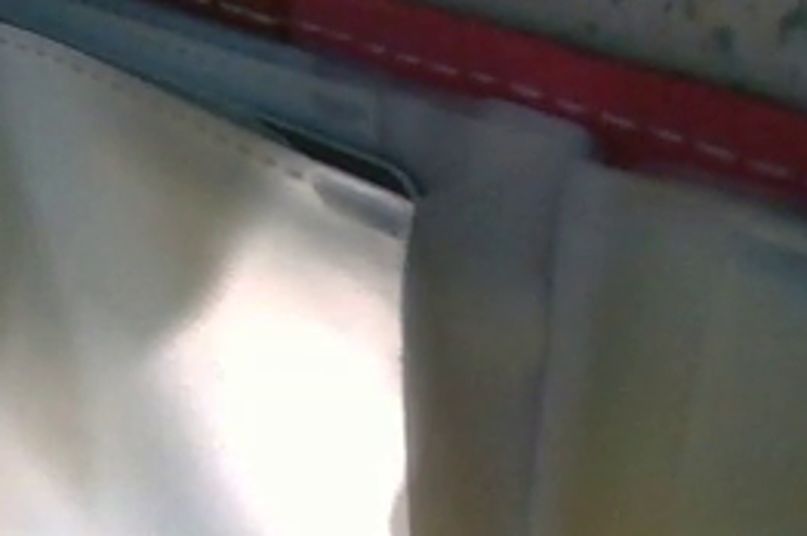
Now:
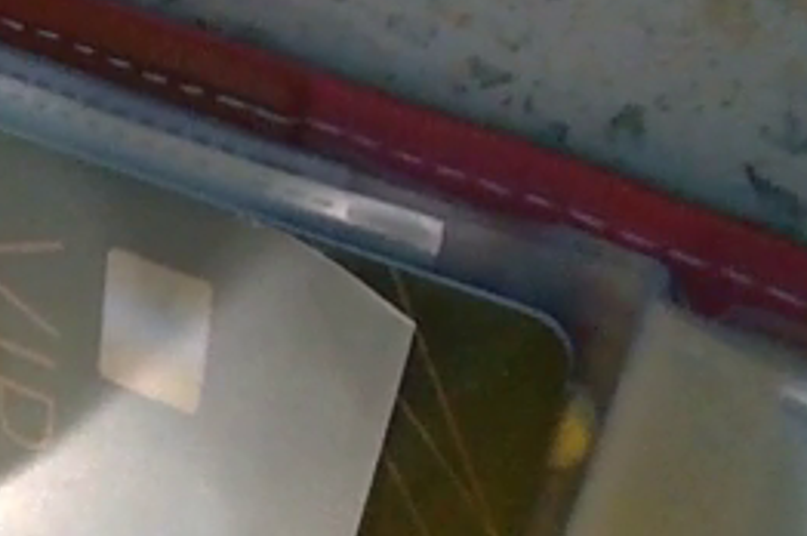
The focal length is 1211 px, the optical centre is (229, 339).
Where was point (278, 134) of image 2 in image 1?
moved
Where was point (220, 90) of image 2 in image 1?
moved
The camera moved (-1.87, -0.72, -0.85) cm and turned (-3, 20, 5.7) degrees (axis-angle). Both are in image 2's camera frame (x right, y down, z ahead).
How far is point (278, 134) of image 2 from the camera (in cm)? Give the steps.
In image 1: it moved, so can't triangulate
Depth ≈ 8.1 cm
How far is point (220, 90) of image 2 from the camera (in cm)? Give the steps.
In image 1: it moved, so can't triangulate
Depth ≈ 8.2 cm
